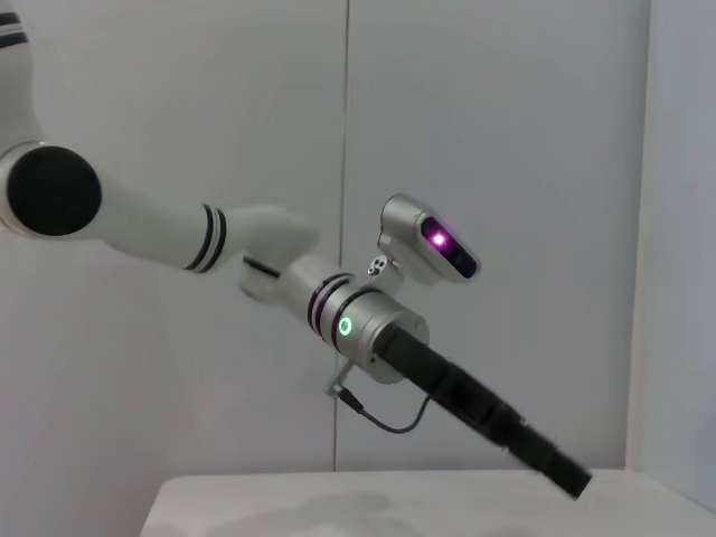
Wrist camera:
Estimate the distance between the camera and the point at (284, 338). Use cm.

Somewhere near 79.7 cm.

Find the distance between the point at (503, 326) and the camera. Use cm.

83.8 cm, roughly.

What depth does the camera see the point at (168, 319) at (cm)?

Depth: 77.6 cm.

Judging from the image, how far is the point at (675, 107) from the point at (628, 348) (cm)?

Around 29.7 cm.

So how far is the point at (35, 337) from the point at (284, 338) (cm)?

Close to 27.3 cm.

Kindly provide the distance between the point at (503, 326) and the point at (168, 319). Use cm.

Approximately 40.1 cm.

